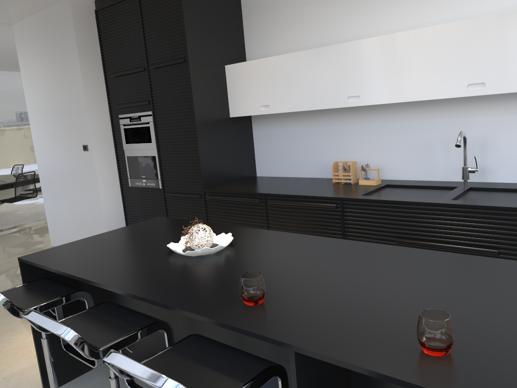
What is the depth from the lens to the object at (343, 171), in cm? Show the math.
Edges: (332, 173), (357, 173)
Physical size across the line of sight: about 22.5 cm
Size in pixels = 357 - 332 = 25 px
Focal length: about 450 px
Depth = focal length * physical size / size in pixels = 450 * 22.5 / 25 = 405.0 cm
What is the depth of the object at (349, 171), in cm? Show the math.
Edges: (349, 163), (350, 184)
Physical size across the line of sight: about 18.1 cm
Size in pixels = sqrt((350 - 349)^2 + (184 - 163)^2) = 21 px
Depth = focal length * physical size / size in pixels = 450 * 18.1 / 21 = 387.9 cm
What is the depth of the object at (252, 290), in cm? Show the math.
Edges: (253, 271), (253, 305)
Physical size across the line of sight: about 12.4 cm
Size in pixels = 305 - 271 = 34 px
Depth = focal length * physical size / size in pixels = 450 * 12.4 / 34 = 164.1 cm
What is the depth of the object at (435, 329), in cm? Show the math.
Edges: (435, 308), (435, 356)
Physical size across the line of sight: about 12.9 cm
Size in pixels = 356 - 308 = 48 px
Depth = focal length * physical size / size in pixels = 450 * 12.9 / 48 = 120.9 cm
